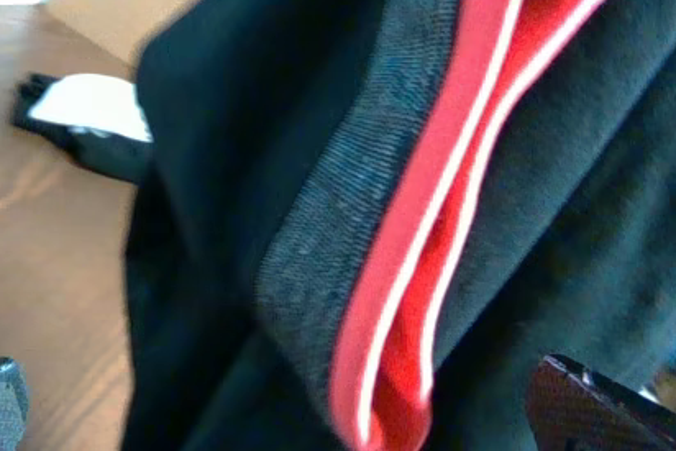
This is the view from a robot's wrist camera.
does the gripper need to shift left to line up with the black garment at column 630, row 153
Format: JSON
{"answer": false}
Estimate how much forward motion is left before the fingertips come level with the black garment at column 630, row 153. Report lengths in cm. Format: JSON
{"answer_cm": 5.1}
